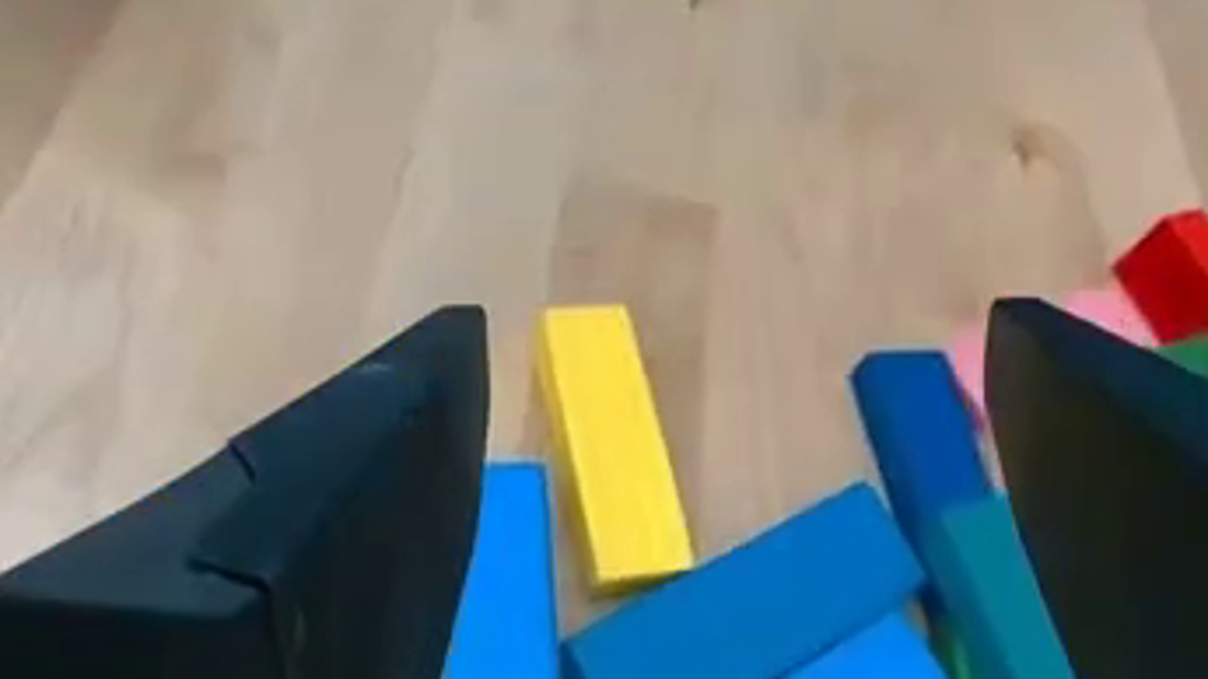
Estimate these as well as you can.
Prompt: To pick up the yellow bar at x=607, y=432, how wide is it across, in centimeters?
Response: The yellow bar at x=607, y=432 measures 2.6 cm across.

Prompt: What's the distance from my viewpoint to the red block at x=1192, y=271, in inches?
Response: The range from the camera to the red block at x=1192, y=271 is 13.9 in.

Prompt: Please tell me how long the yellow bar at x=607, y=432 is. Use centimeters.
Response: The estimate for the length of the yellow bar at x=607, y=432 is 7.1 cm.

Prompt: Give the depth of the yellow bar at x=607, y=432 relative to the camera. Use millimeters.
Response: In camera coordinates, the yellow bar at x=607, y=432 has a depth of 280 mm.

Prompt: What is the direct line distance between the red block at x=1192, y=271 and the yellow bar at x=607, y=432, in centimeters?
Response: The red block at x=1192, y=271 and the yellow bar at x=607, y=432 sit about 19.9 cm from each other.

